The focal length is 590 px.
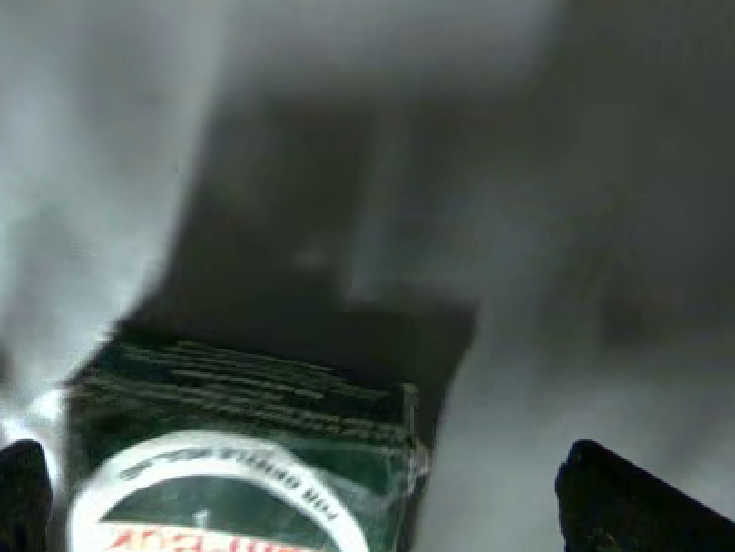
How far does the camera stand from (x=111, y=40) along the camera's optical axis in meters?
0.10

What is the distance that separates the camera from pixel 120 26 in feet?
0.33

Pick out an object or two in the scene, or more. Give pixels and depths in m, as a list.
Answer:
- dark green Zam-Buk box (242, 469): 0.100 m

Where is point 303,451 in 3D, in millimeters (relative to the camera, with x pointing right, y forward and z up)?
(-11, 99, -30)

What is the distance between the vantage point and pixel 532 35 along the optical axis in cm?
10.3

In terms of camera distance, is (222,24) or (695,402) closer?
(222,24)

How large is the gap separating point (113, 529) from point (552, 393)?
90 millimetres

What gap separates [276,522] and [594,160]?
8.6 cm

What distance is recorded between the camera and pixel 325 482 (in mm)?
101

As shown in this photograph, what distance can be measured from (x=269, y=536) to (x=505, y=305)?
62 millimetres

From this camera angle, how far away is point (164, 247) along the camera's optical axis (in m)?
0.11

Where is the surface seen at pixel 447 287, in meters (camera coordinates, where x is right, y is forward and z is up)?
(0.015, 0.118, -0.002)

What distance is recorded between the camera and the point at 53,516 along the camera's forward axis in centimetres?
13.0

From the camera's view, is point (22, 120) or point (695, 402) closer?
point (22, 120)

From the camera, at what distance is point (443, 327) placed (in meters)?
0.12

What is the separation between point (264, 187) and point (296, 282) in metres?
0.02

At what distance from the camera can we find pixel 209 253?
11.5 cm

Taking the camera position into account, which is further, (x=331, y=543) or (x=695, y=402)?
(x=695, y=402)
